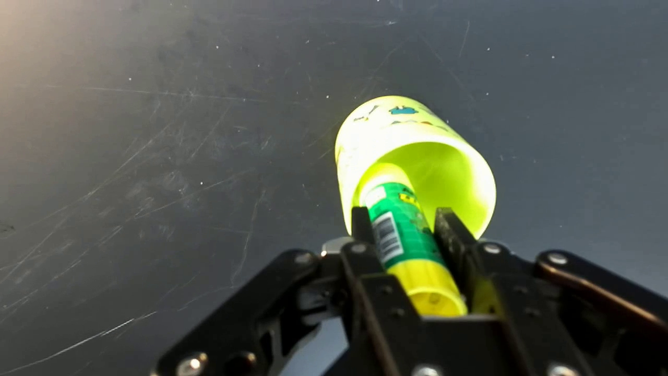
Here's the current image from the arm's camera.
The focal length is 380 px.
From where the picture was taken, the point at [519, 204] is about 0.333m away.
The photo places the point at [284, 77] at a depth of 0.272m.
The point at [138, 70] is at a depth of 0.264m.
The camera sees the point at [109, 234] at a depth of 0.319m.
The distance from the camera to the point at [596, 246] is 0.360m.
